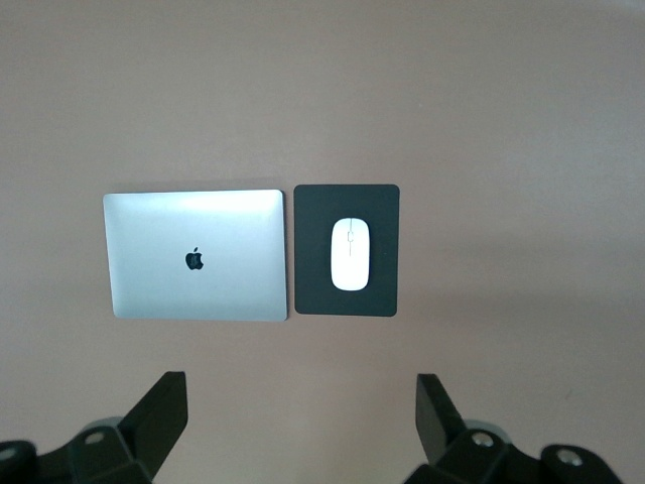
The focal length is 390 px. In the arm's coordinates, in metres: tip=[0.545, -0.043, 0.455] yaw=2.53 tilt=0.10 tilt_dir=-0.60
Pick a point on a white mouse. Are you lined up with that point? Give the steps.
White mouse: at (350, 234)
Where the gripper would land: (349, 260)
Gap right in the image ≈ 0.001 m
Gap up in the image ≈ 0.040 m
Image right, in the arm's axes = (cos(yaw), sin(yaw)) = (cos(2.53), sin(2.53)) = (-0.819, 0.574)
Image up, in the arm's axes = (-sin(yaw), cos(yaw)) = (-0.574, -0.819)
Move = gap right * image right + gap up * image up = 0.001 * (-0.819, 0.574) + 0.040 * (-0.574, -0.819) = (-0.024, -0.032) m
Goal = tip + move = (0.545, -0.043) + (-0.024, -0.032) = (0.521, -0.075) m
Length of the move = sqrt((-0.024)^2 + (-0.032)^2) = 0.040 m
Lined up (within 0.02 m)? 0.040 >= 0.02, so no
